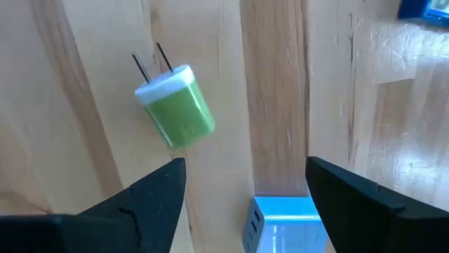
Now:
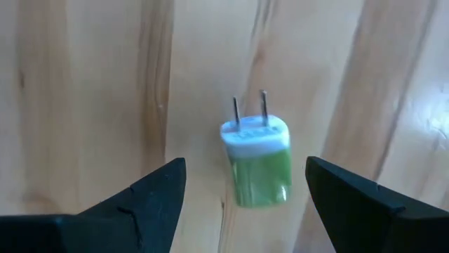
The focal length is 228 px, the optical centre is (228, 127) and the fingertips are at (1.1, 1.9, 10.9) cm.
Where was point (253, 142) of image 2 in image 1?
[158, 87]
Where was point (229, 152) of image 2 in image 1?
[141, 101]
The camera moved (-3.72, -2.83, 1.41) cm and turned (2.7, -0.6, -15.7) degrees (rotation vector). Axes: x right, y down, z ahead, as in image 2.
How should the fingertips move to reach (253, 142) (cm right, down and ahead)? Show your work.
Same point in image 1: (158, 87)
Lens distortion: small
With the camera's turn undone = (158, 87) rotated by (-2.7, 0.6, 15.7) degrees = (173, 81)
Disparity in x = 173 − 253 = -80 px
Pixels from centre = 173 − 228 = -55 px
Depth = (focal length × move right − pixels from centre × move ahead) / disparity = (228 × (-3.72) − (-55) × 1.41) / (-80) = (-848.16 − (-77.55)) / (-80) = -770.61 / (-80) = 9.6 cm
Right of the camera = (x − centre x) × depth / focal length = (253 − 228) × 9.6 / 228 = 1.1 cm
Down from the camera = (y − centre y) × depth / focal length = (142 − 127) × 9.6 / 228 = 0.6 cm
From the fingertips = (right, down, depth) − fingertips = (1.1, 0.6, 9.6) − (1.1, 1.9, 10.9) = (0.0, -1.3, -1.3) cm
Between the fingers? maybe
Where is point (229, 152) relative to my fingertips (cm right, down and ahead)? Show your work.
Same point in image 1: (141, 101)
Lens distortion: small
With the camera's turn undone = (141, 101) rotated by (-2.7, 0.6, 15.7) degrees = (153, 90)
Disparity in x = 153 − 229 = -76 px
Pixels from centre = 153 − 228 = -75 px
Depth = (focal length × move right − pixels from centre × move ahead) / disparity = (228 × (-3.72) − (-75) × 1.41) / (-76) = (-848.16 − (-105.75)) / (-76) = -742.41 / (-76) = 9.8 cm
Right of the camera = (x − centre x) × depth / focal length = (229 − 228) × 9.8 / 228 = 0.0 cm
Down from the camera = (y − centre y) × depth / focal length = (152 − 127) × 9.8 / 228 = 1.1 cm
From the fingertips = (right, down, depth) − fingertips = (0.0, 1.1, 9.8) − (1.1, 1.9, 10.9) = (-1.1, -0.8, -1.1) cm
Between the fingers? maybe
